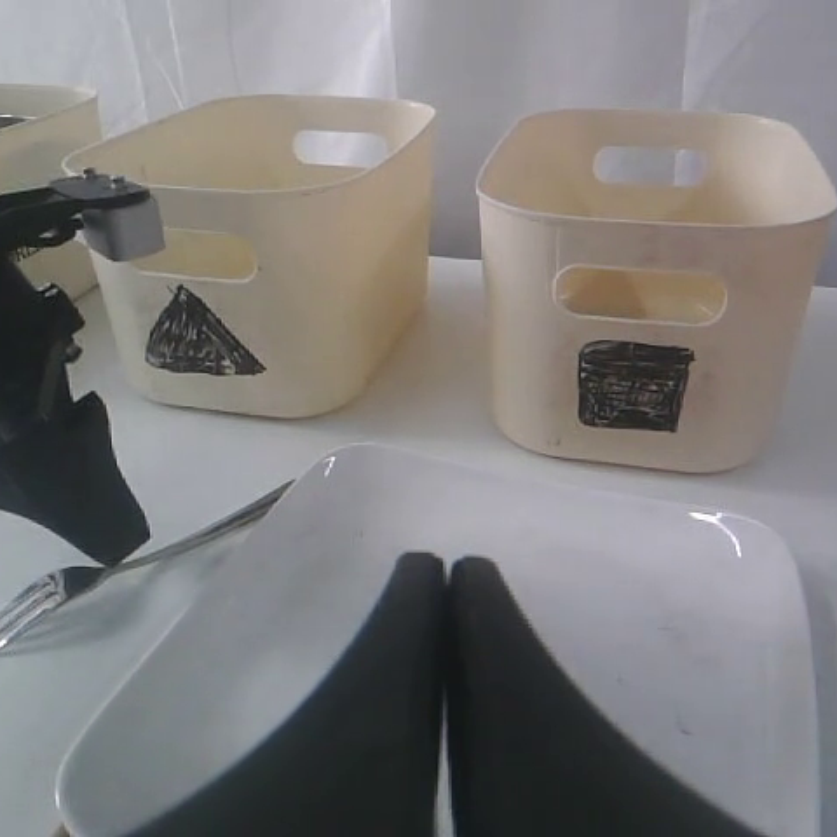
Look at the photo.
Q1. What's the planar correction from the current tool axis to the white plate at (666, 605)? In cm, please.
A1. Go 10 cm right and 14 cm down.

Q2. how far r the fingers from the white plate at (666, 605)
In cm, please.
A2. Around 27 cm, I'd say.

